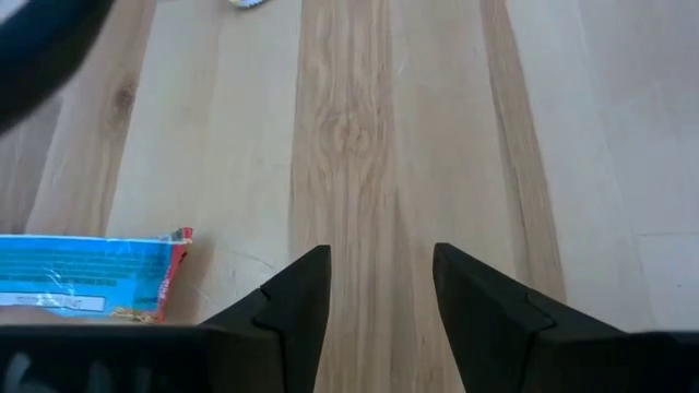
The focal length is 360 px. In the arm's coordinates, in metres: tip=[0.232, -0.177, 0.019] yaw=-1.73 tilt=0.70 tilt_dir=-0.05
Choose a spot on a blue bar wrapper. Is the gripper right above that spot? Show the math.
Blue bar wrapper: at (89, 277)
Where the gripper would land: (385, 276)
Gap right in the picture ≈ -0.117 m
Gap up in the picture ≈ -0.001 m
Picture right, in the arm's axes = (cos(yaw), sin(yaw)) = (cos(-1.73), sin(-1.73)) = (-0.159, -0.987)
Picture up, in the arm's axes = (-sin(yaw), cos(yaw)) = (0.987, -0.159)
Move = gap right × picture right + gap up × picture up = -0.117 × (-0.159, -0.987) + (-0.001) × (0.987, -0.159) = (0.018, 0.116) m
Target = tip + move = (0.232, -0.177) + (0.018, 0.116) = (0.250, -0.061) m
Distance to move = √(0.018² + 0.116²) = 0.117 m
Lined up (within 0.02 m)? 0.117 ≥ 0.02, so no
